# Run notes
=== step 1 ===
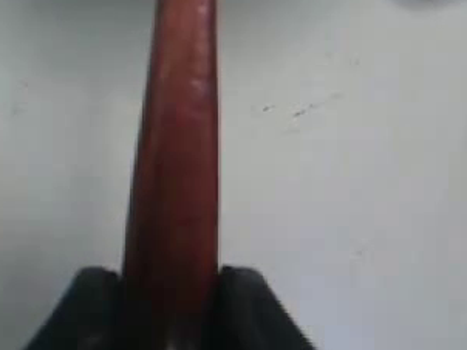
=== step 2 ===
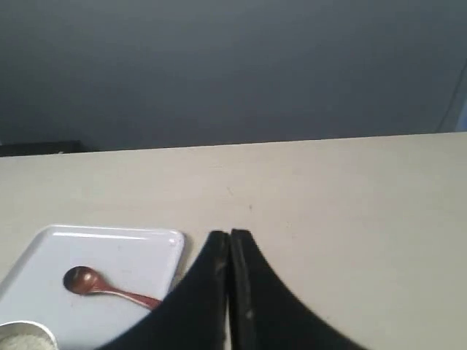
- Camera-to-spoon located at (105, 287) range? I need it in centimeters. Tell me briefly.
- That's 50.3 cm.
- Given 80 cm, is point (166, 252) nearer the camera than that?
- Yes
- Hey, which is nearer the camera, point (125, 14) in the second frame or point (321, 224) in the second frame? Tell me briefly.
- The nearer one is point (321, 224) in the second frame.
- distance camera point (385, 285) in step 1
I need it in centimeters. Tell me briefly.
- Roughly 34.8 cm from the viewpoint.
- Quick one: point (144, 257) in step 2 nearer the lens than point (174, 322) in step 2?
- No
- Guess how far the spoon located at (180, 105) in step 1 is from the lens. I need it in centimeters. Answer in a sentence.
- The spoon located at (180, 105) in step 1 sits about 10.3 cm away.
